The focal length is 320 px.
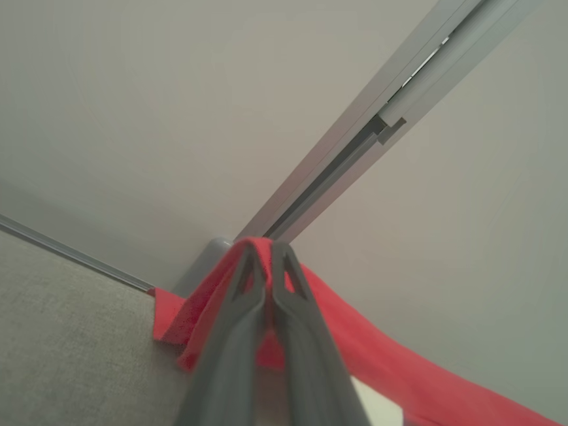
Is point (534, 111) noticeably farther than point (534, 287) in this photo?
No

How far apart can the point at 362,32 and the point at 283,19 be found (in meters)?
0.073

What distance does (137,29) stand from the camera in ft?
0.958

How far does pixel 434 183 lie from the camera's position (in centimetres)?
39.3

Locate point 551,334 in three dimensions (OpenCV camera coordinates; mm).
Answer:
(467, 211, 545)

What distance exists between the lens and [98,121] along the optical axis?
0.343 m

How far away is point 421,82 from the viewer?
1.083ft

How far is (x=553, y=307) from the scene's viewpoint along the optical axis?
50.9 cm

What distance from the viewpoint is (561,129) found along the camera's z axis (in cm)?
35.1

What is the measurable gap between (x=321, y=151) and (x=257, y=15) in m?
0.150

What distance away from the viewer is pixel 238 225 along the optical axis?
430 mm

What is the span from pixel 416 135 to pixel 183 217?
0.298 m

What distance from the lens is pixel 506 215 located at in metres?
0.415

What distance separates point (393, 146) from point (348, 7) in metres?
0.148

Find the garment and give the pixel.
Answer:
(365, 352)

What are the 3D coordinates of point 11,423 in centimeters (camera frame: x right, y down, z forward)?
(-9.6, 7.5, 10.2)

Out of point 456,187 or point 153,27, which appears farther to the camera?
point 456,187

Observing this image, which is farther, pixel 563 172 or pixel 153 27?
pixel 563 172
